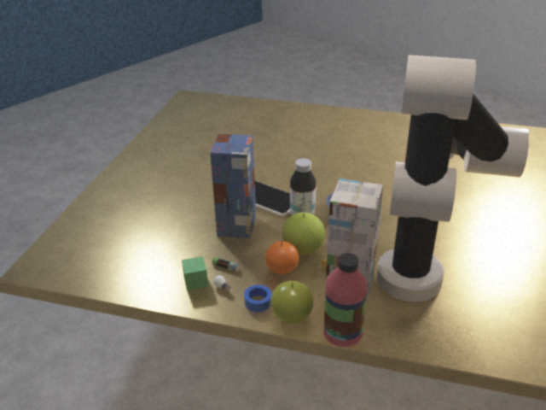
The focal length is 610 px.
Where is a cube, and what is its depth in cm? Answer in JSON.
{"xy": [194, 272], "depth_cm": 106.0}
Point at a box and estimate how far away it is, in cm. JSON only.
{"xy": [354, 225], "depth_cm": 96.3}
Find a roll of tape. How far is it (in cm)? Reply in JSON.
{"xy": [257, 292], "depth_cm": 105.9}
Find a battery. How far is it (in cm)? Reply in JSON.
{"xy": [225, 264], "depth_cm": 111.6}
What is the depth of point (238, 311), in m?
1.033
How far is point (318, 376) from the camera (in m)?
1.706
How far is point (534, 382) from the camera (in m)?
0.905
